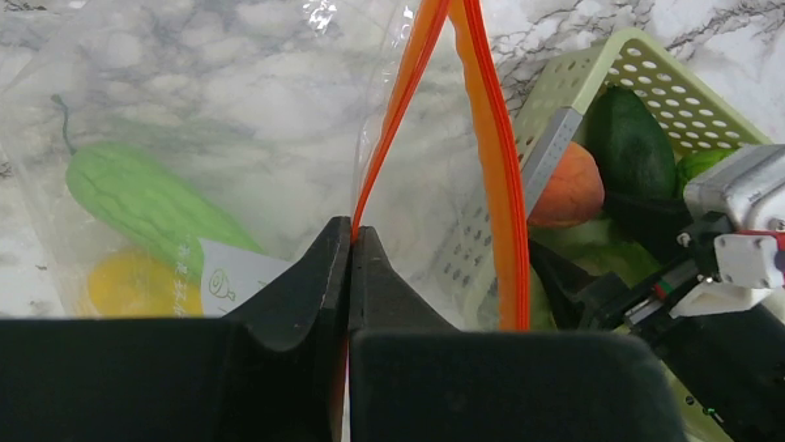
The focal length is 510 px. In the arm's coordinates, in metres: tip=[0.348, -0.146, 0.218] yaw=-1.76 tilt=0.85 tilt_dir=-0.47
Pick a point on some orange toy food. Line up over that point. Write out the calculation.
Orange toy food: pixel (570, 200)
Going straight down, the gripper lands at: (272, 183)
Offset right in the image ≈ 0.183 m
Offset up in the image ≈ -0.012 m
Image right, in the arm's axes = (cos(yaw), sin(yaw)) = (cos(-1.76), sin(-1.76)) = (-0.188, -0.982)
Image up, in the arm's axes = (-sin(yaw), cos(yaw)) = (0.982, -0.188)
Move = offset right · image right + offset up · image up = 0.183 · (-0.188, -0.982) + (-0.012) · (0.982, -0.188) = (-0.046, -0.177) m
Goal = tip + move = (0.348, -0.146) + (-0.046, -0.177) = (0.302, -0.323) m
Distance to move = √((-0.046)² + (-0.177)²) = 0.183 m
Lined up before the move (within 0.02 m)? 0.183 ≥ 0.02, so no
